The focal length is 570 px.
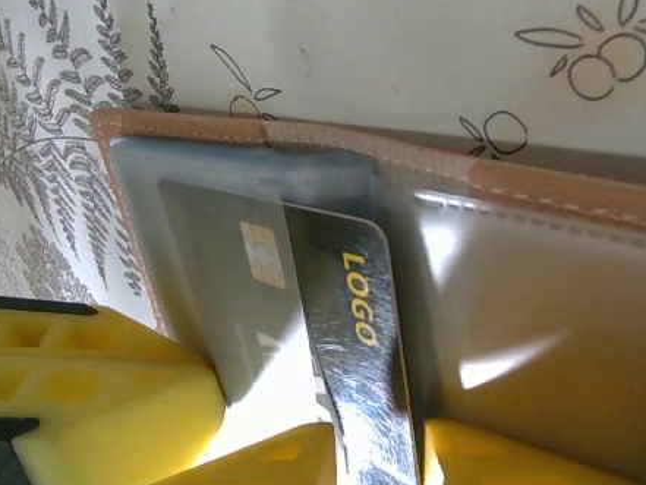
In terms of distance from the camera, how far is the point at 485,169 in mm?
69

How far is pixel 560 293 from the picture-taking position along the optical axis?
67 millimetres

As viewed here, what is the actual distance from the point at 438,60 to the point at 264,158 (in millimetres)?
30

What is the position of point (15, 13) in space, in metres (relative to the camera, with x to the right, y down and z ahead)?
(-0.082, -0.061, 0.158)

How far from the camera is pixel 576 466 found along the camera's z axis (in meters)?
0.070

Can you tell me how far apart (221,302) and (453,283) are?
0.164 ft

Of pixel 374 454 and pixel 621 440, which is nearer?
pixel 621 440

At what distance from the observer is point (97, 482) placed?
10.7 centimetres

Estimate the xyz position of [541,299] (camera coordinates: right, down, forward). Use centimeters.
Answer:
(2.7, 0.7, 6.9)

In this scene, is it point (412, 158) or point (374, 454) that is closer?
point (412, 158)

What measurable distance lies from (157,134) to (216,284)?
33 millimetres

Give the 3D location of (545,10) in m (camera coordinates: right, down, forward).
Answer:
(0.024, -0.025, 0.060)

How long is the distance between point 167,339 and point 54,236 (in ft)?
0.331

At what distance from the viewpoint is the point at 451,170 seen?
0.072 m

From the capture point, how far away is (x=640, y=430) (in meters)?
0.067

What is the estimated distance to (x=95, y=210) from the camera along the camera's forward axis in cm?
17.5

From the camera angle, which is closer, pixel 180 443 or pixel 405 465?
pixel 405 465

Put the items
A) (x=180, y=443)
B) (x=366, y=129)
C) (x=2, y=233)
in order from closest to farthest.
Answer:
1. (x=366, y=129)
2. (x=180, y=443)
3. (x=2, y=233)

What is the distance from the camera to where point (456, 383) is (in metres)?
0.084

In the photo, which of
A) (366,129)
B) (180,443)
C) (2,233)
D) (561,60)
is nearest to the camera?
(561,60)

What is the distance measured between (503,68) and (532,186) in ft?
0.049

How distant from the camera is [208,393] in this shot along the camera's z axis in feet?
0.414

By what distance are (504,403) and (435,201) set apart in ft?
0.102
